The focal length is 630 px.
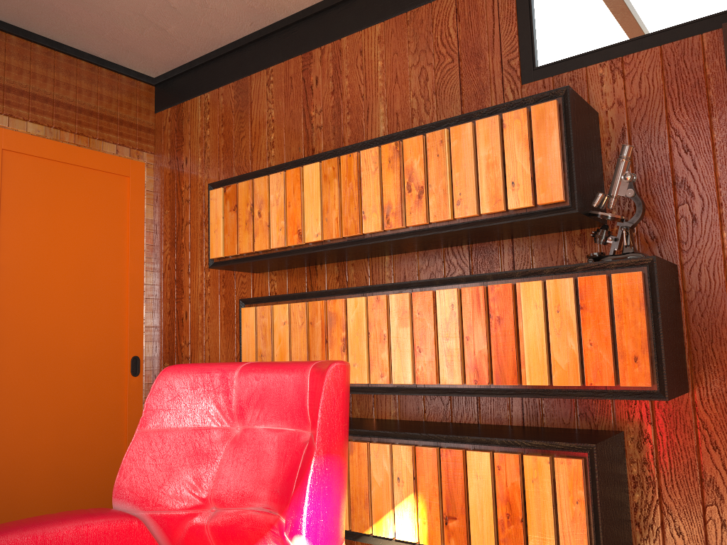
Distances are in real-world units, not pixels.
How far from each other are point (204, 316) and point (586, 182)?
2080 mm

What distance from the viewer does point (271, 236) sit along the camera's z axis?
2573 millimetres

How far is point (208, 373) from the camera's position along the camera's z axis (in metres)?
1.55

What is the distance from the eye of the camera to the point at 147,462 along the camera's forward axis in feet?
4.82

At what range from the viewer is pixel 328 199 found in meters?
2.40

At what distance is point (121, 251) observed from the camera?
3.43 m

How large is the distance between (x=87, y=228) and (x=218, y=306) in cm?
81

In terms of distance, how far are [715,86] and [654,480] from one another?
1.23 meters

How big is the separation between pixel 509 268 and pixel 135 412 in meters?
2.22

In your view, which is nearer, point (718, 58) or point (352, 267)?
point (718, 58)

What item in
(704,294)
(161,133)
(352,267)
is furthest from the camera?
(161,133)

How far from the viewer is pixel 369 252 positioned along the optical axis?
249 cm

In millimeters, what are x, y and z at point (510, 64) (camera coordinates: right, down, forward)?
(548, -772, 2341)

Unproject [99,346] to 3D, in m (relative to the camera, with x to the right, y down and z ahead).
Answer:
(-1.38, 0.39, 3.27)

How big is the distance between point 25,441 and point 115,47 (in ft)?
6.61

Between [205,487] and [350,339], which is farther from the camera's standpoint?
[350,339]

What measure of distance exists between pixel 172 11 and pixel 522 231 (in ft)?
6.49

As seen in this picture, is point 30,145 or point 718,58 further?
point 30,145

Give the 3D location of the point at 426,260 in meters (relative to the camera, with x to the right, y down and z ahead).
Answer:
(0.25, -0.05, 2.50)

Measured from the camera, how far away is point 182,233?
3.43m

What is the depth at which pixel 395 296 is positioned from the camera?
219 cm

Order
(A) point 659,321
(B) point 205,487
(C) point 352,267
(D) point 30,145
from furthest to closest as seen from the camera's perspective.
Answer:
(D) point 30,145 → (C) point 352,267 → (A) point 659,321 → (B) point 205,487

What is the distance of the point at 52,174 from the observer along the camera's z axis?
3162 mm
